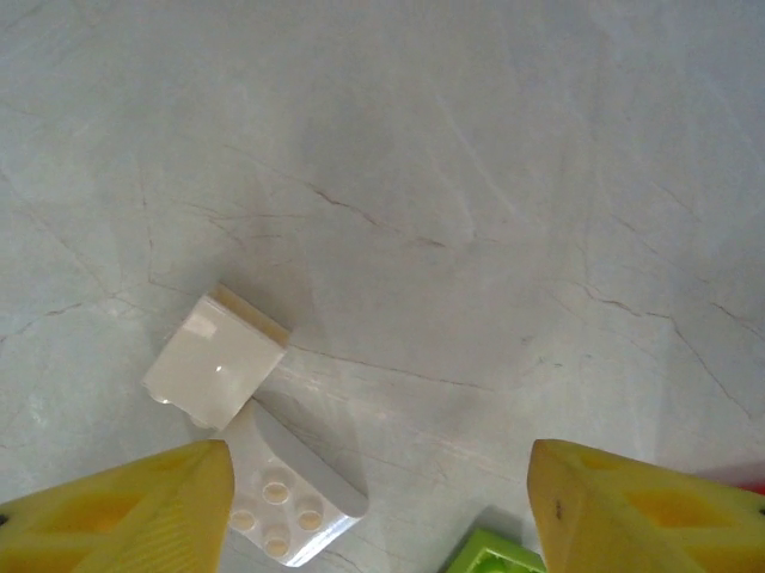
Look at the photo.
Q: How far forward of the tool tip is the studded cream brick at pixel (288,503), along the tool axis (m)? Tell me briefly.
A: I'd say 0.045m.
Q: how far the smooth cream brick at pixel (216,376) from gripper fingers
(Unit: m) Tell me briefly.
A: Around 0.079m, I'd say.
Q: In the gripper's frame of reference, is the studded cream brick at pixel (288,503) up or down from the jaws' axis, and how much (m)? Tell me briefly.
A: Move 0.066m down.
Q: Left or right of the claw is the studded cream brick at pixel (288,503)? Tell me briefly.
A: left
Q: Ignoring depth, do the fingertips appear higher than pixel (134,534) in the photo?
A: Yes.
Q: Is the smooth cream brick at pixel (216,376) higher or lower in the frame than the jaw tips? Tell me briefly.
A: In the frame, the smooth cream brick at pixel (216,376) appears higher than the jaw tips.
